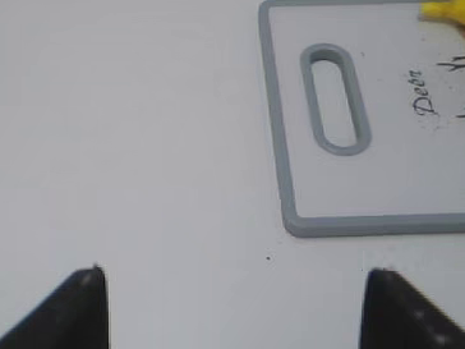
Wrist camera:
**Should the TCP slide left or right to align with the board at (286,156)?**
Right

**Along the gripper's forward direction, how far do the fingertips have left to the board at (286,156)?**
Around 29.8 centimeters

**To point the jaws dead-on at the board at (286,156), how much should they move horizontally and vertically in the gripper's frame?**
Right: 3.9 centimeters; down: 8.1 centimeters

